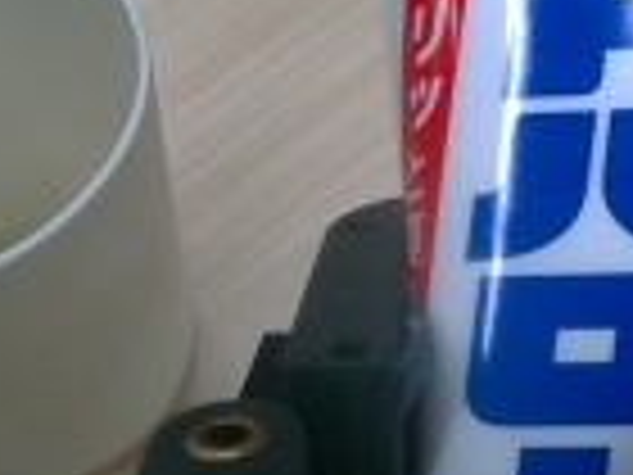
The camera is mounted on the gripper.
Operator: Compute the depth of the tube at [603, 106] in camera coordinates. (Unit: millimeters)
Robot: Approximately 78 mm.
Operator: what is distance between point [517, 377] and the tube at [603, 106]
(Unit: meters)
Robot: Approximately 0.024 m.
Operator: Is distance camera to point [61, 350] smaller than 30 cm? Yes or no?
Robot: Yes.
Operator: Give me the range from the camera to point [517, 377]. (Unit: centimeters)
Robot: Approximately 8.2 cm.
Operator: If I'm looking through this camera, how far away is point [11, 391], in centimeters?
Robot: Approximately 16.9 cm.
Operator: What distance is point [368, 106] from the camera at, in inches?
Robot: Approximately 10.8 in.
